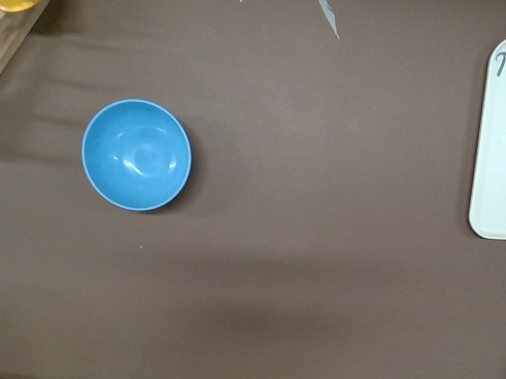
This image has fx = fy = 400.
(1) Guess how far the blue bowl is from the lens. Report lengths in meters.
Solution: 0.524
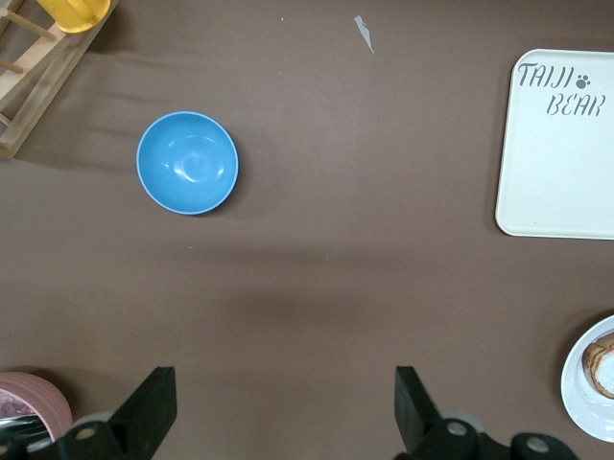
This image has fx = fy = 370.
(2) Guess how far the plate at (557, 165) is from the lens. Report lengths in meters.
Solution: 0.547
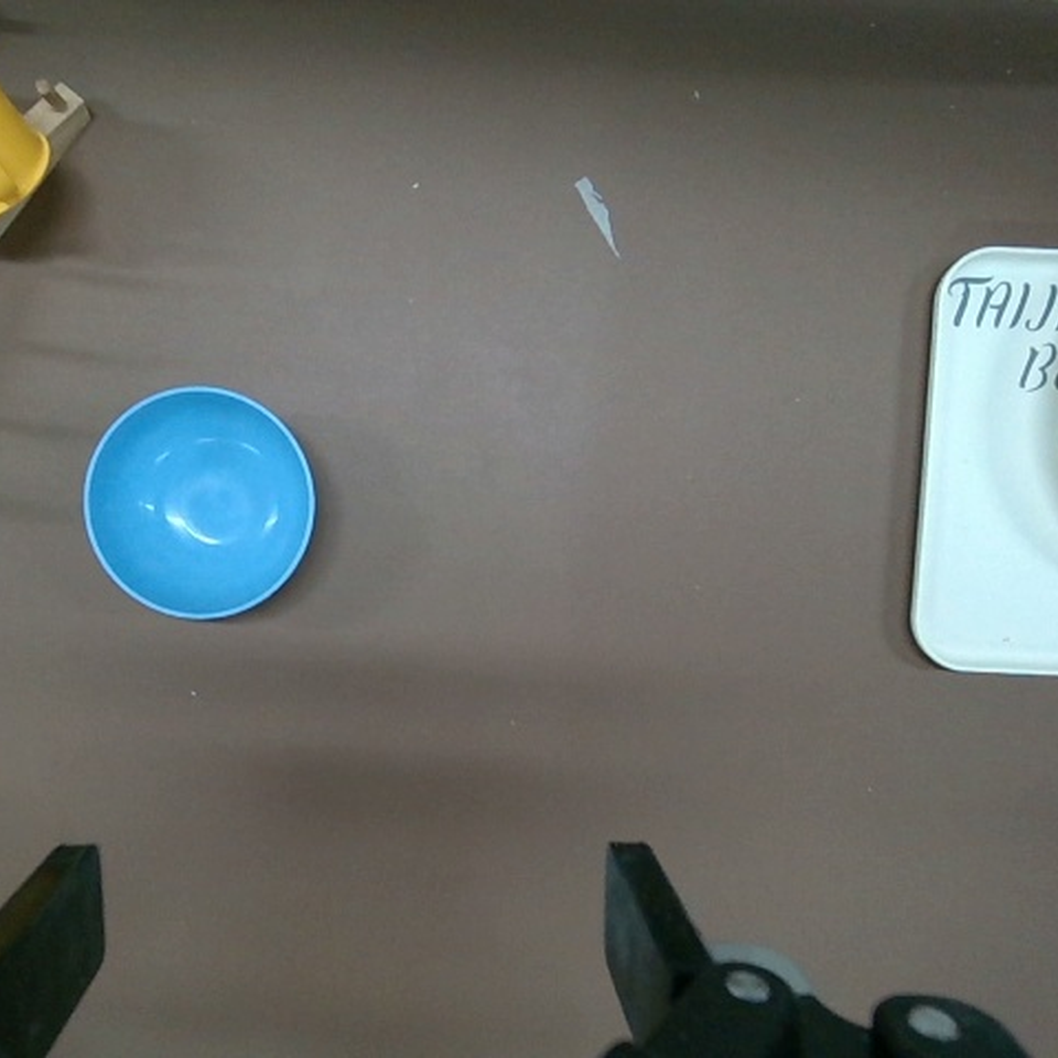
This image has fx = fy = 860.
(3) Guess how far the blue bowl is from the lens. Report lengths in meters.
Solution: 0.532
